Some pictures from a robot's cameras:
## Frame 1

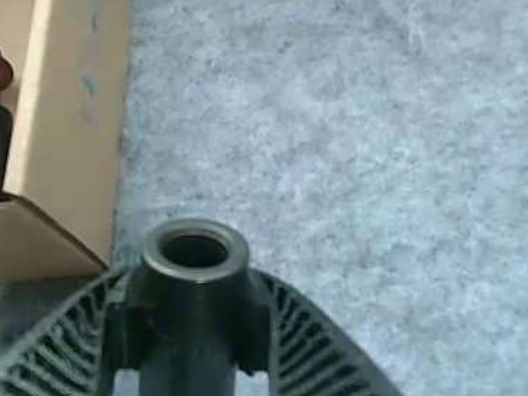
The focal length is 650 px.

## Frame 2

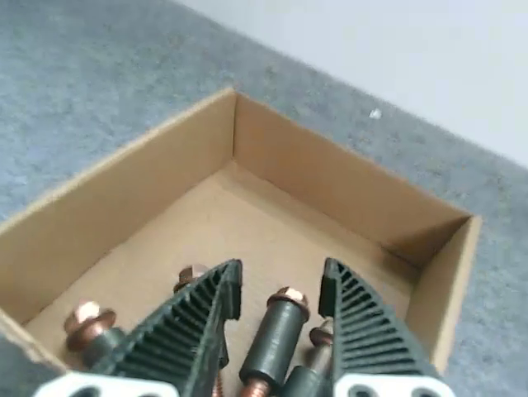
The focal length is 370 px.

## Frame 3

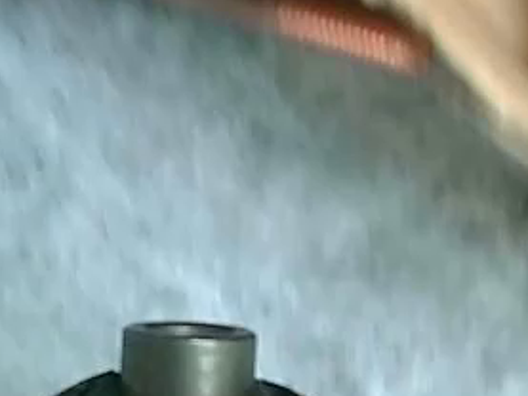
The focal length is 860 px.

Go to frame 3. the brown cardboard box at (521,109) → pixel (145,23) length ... 7.1 centimetres
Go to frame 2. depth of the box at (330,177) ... 20.5 centimetres
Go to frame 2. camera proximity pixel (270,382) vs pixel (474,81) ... pixel (270,382)
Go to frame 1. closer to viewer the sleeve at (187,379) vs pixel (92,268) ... the sleeve at (187,379)
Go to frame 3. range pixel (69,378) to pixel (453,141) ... 9.6 centimetres
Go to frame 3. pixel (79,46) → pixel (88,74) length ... 0.5 centimetres
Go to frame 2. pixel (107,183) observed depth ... 16.1 centimetres
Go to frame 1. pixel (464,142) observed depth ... 17.7 centimetres
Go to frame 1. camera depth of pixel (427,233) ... 16.9 centimetres
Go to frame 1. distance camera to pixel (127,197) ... 19.2 centimetres
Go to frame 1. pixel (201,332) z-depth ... 11.1 centimetres
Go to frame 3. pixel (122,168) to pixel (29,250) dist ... 2.8 centimetres
